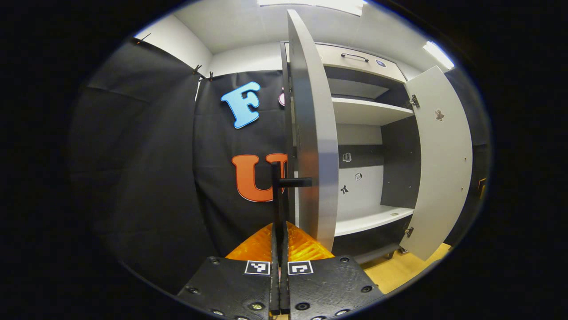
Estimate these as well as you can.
Input: Find the distance between the point at (222, 100) and the camera.
Output: 71.3 cm
Input: Can you estimate how far the point at (211, 160) is from the point at (199, 135)?
Output: 18.6 cm
Input: Please report the distance between the lens and the point at (211, 160).
Output: 70.7 cm
Input: Say the depth of the point at (199, 135).
Output: 70.9 cm
Input: What depth would a depth sensor at the camera report for the point at (346, 91)?
Output: 46.8 cm
Input: Is the point at (199, 118) nearer than 54 cm to the camera or not? Write 1 for yes and 0 for no.
Output: 0
Input: In this photo, does the point at (258, 195) lie less than 100 cm from the point the shot was taken from? Write 1 for yes and 0 for no.
Output: 1
Input: How much is the distance from the point at (346, 91) to the point at (222, 100)?
Output: 67.1 cm
